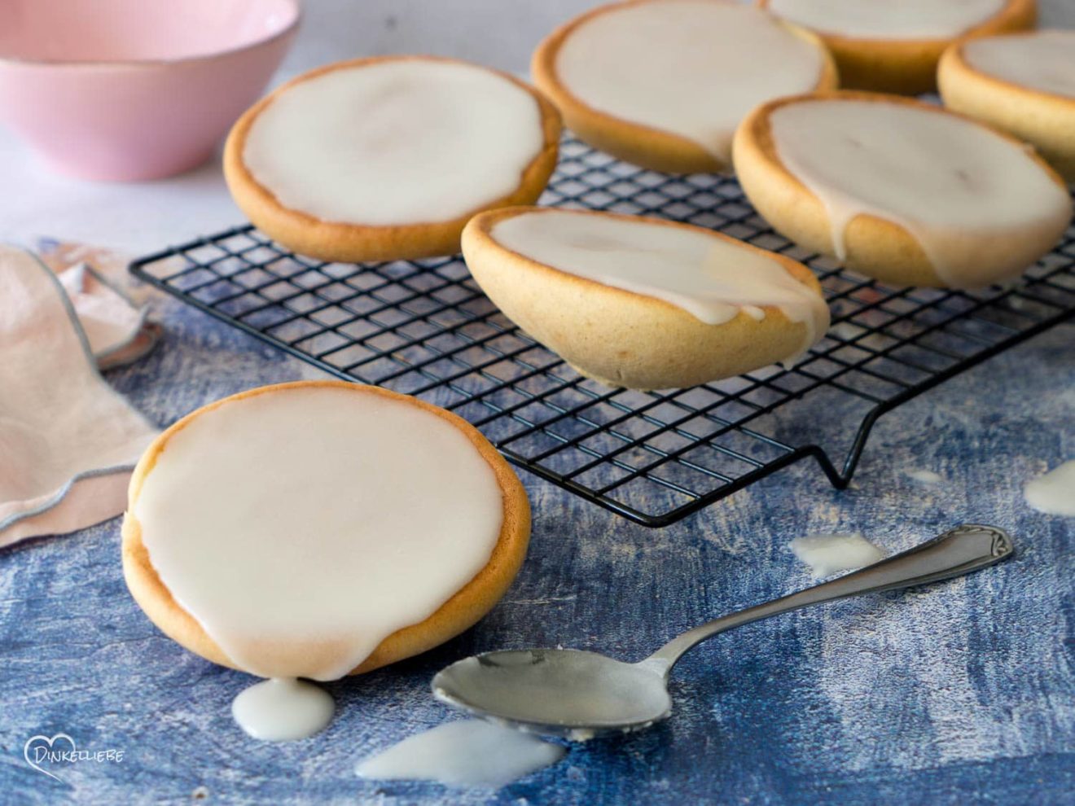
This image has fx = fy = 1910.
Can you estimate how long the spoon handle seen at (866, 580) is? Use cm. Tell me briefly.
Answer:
Estimated 8.9 centimeters.
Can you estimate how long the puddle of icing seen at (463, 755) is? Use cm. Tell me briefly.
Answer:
Estimated 4.3 centimeters.
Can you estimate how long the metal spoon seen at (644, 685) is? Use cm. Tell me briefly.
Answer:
Estimated 12.7 centimeters.
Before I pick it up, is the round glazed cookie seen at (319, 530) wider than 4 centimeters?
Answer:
Yes.
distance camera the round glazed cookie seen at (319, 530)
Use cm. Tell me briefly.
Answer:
About 42.1 centimeters.
